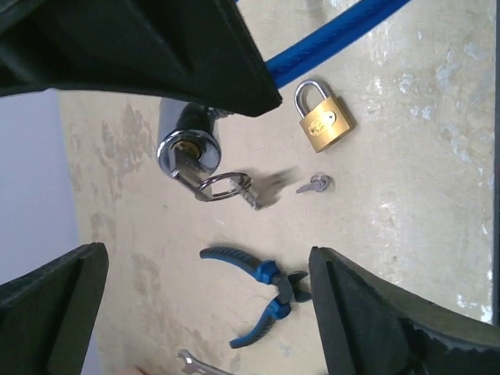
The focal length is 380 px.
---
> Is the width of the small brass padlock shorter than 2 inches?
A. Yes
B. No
A
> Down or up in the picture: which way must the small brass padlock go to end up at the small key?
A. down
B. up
A
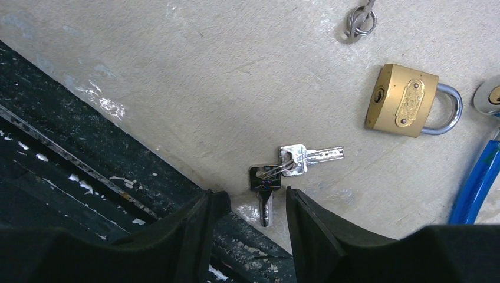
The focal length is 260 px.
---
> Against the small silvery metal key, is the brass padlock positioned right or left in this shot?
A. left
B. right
B
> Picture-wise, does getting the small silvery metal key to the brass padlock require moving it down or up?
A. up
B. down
A
